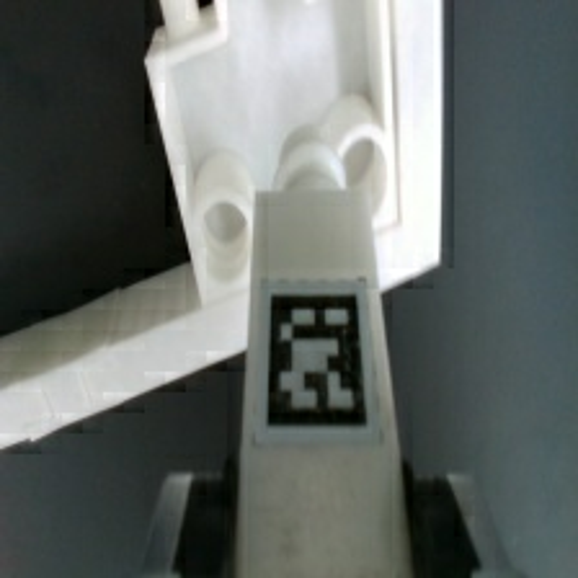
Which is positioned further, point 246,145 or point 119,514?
point 119,514

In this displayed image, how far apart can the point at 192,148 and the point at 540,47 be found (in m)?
0.187

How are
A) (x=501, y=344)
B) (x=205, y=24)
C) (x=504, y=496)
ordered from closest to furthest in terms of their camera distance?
(x=205, y=24)
(x=501, y=344)
(x=504, y=496)

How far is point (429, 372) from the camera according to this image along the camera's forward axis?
0.276 metres

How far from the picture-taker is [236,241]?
22.1cm

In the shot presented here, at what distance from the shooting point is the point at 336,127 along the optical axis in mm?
201

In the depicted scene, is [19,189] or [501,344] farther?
[501,344]

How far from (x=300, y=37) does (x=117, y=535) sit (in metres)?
0.224

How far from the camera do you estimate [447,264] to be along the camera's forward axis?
25.2 cm

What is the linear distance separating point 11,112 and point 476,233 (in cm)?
25.2

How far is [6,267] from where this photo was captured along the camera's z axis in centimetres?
21.6

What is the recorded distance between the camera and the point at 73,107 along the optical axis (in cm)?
19.7

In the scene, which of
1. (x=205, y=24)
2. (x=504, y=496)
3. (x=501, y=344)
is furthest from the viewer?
(x=504, y=496)

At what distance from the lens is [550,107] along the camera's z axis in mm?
229

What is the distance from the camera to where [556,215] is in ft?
0.822

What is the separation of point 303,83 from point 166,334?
99mm

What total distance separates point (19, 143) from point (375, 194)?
0.176m

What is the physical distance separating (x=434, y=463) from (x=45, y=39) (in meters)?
0.283

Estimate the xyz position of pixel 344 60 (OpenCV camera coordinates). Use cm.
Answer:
(2.6, -6.3, 20.5)

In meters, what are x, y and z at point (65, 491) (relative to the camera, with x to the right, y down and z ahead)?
(-0.148, 0.076, 0.266)

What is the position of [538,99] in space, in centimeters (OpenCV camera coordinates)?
(13.6, -5.8, 22.7)

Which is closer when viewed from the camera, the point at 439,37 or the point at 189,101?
the point at 439,37

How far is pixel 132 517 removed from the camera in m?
0.280
